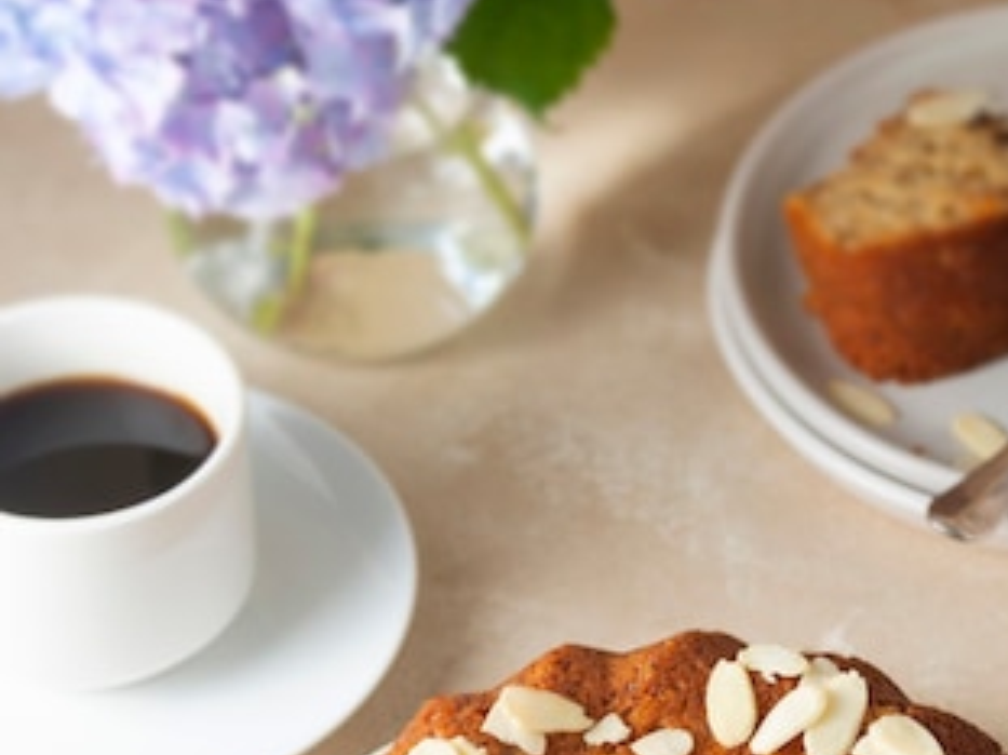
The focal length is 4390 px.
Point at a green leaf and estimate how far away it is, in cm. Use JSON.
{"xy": [542, 8], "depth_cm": 115.7}
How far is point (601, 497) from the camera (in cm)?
115.8
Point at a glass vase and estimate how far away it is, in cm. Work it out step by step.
Position in the image: (387, 234)
Edges: (234, 319), (536, 150)
Size in pixels = sqrt((536 - 234)^2 + (319 - 150)^2) = 346 px
Physical size: about 9.4 cm
Distance from the camera = focal length * physical size / size in pixels = 4390 * 9.4 / 346 = 119.3 cm
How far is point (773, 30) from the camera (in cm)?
131.2
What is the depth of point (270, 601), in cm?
111.2
